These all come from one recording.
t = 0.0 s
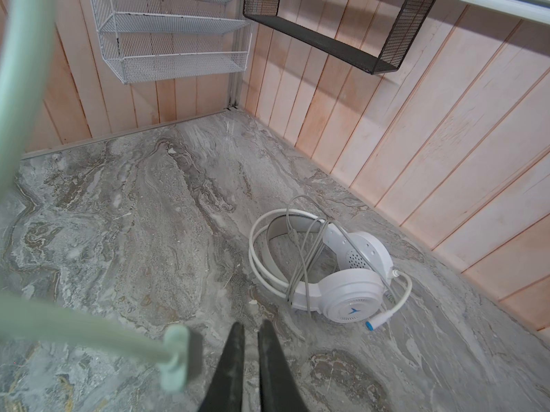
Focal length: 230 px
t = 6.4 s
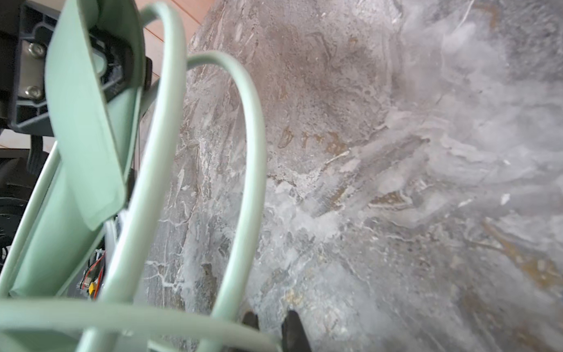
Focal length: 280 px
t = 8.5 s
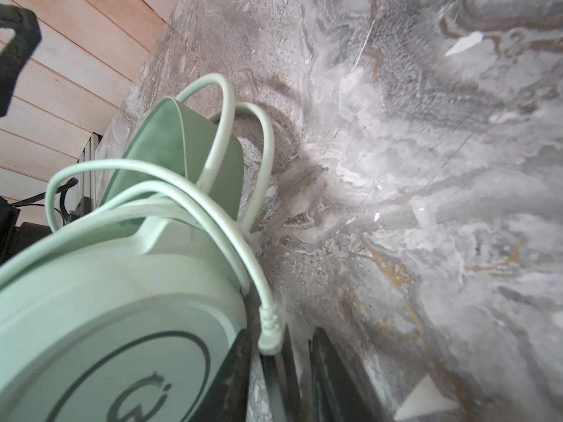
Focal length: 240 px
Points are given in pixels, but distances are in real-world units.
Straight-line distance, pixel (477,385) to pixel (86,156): 26.0 in.
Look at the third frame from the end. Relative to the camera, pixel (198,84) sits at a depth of 27.3 in.
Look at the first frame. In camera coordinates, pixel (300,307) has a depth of 13.6 in.
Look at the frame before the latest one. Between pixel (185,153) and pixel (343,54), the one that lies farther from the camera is pixel (185,153).
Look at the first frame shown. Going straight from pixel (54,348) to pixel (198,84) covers 26.7 in.
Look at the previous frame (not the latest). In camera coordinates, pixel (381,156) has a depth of 5.5 in.
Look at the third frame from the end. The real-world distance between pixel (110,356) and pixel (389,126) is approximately 24.6 in.
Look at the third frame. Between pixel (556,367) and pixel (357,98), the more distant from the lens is pixel (357,98).
